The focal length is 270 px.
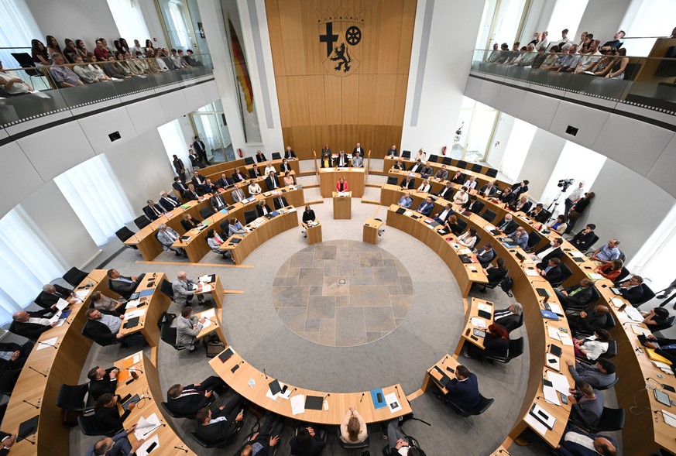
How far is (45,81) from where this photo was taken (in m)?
5.85

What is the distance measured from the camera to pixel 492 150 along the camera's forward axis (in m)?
15.2

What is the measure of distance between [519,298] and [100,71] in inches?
497

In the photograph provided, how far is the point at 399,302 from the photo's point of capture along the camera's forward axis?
7.17m

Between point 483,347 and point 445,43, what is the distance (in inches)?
505

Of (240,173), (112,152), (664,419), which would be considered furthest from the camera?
(240,173)

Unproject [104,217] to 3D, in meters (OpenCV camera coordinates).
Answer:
(-8.30, -0.38, 9.58)

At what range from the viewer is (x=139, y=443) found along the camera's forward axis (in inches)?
156

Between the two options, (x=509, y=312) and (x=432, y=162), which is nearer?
(x=509, y=312)

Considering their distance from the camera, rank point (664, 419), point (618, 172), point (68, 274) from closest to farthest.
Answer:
point (664, 419) → point (68, 274) → point (618, 172)

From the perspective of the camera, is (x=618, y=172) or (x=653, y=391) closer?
(x=653, y=391)

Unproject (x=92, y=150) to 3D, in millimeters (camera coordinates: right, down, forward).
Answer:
(-6306, -1989, 6934)

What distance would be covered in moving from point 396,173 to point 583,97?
636 centimetres

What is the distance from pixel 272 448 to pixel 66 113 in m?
8.32

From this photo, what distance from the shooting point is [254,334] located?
6387 millimetres

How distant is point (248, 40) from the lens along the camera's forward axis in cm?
1222

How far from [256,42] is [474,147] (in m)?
13.1

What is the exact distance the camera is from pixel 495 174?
11070 mm

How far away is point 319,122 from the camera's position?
48.2ft

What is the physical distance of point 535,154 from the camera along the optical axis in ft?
38.0

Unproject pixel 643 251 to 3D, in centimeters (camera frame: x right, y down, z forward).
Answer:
(847, 64, 749)

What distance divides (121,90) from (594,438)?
1291cm

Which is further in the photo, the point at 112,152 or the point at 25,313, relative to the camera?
the point at 112,152
